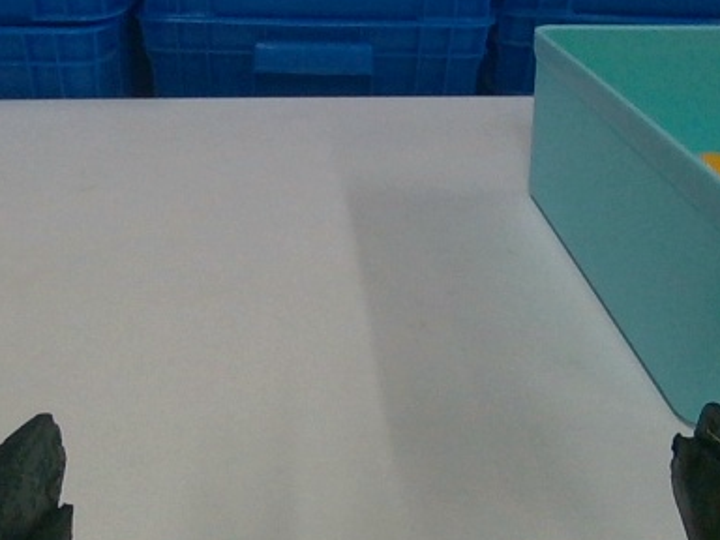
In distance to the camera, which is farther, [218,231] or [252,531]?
[218,231]

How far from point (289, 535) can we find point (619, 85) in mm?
334

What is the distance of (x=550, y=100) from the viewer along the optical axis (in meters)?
0.426

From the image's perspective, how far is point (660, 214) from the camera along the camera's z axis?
310 mm

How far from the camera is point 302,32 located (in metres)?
0.639

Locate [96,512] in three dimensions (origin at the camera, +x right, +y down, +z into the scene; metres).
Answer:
(-0.091, 0.084, 0.258)

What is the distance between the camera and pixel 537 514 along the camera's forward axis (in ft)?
0.874

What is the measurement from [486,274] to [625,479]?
144mm

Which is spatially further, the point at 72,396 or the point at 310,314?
the point at 310,314

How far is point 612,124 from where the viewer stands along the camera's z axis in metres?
0.347

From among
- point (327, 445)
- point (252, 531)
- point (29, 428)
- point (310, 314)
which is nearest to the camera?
point (29, 428)

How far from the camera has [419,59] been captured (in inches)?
26.07

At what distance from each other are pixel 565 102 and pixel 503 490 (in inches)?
8.60

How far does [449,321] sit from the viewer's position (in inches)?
14.34

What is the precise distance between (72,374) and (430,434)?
154 mm

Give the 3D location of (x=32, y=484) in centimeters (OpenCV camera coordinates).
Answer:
(-3.8, 2.5, 8.7)

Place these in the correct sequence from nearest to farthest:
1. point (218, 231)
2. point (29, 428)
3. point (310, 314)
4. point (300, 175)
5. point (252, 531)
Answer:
1. point (29, 428)
2. point (252, 531)
3. point (310, 314)
4. point (218, 231)
5. point (300, 175)

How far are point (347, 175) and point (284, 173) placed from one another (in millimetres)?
42

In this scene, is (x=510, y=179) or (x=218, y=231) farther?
(x=510, y=179)

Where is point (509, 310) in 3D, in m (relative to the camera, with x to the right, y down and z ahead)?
(0.072, 0.019, 0.374)

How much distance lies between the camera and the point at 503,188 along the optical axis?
0.492 metres

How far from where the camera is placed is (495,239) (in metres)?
0.435

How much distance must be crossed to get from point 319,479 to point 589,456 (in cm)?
10.2
